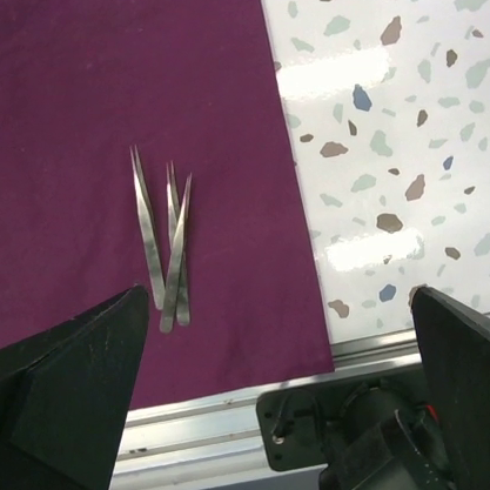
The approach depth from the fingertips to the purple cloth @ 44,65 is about 24 centimeters.
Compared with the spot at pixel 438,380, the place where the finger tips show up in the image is higher.
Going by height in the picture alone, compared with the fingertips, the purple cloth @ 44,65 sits higher.
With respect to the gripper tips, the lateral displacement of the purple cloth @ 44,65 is 18 centimeters left.
